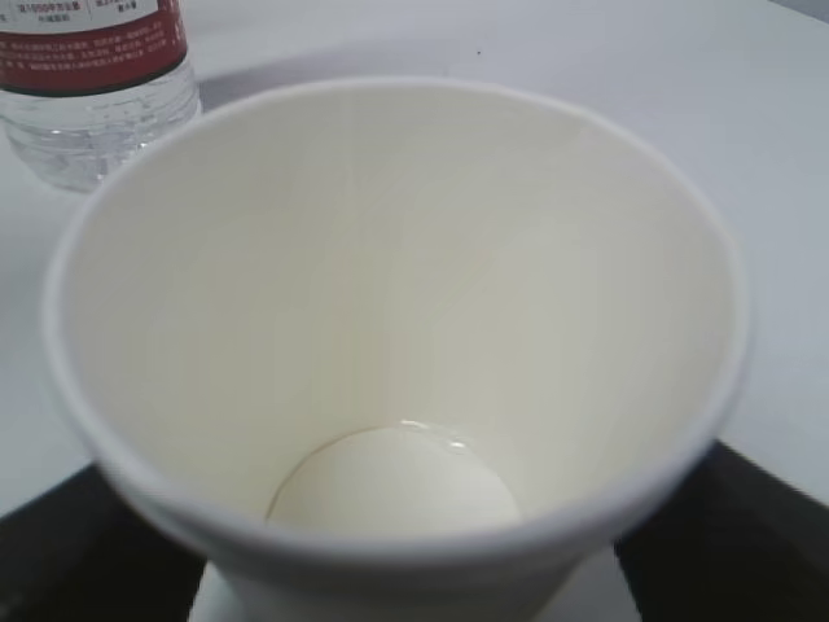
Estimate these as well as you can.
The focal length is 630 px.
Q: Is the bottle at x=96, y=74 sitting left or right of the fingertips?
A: My answer: left.
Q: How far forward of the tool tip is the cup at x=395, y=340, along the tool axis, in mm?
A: That'd be 22 millimeters.
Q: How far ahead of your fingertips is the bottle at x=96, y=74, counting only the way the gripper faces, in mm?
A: 107 millimeters or so.
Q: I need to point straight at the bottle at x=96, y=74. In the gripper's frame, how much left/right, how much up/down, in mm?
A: It's 94 millimeters left and 52 millimeters up in the gripper's frame.
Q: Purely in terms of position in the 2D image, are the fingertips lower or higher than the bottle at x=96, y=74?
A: The fingertips are lower in the 2D image.
